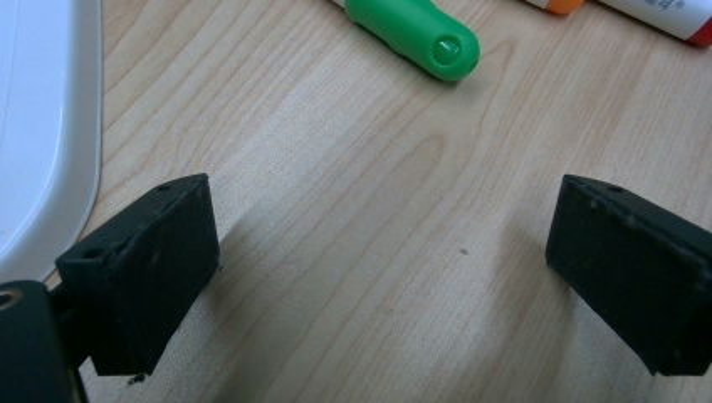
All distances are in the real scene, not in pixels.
Q: what is distance between point (444,296) and point (492,329)
A: 0.014 m
Q: i need the depth for point (607,256)
A: 0.066 m
Q: What is the true 3D distance from point (607,256) to point (323,281)?
A: 0.062 m
Q: camera to point (175,106) distance pls
A: 0.115 m
Q: Tell me how far into the scene point (444,296) sits, measured from the camera.
A: 0.093 m
Q: Camera distance of point (608,345)?
A: 0.088 m
Q: In this picture, how far from the camera is point (323,281)?
A: 0.094 m
Q: What distance separates point (659,125) from the camera?
A: 0.114 m
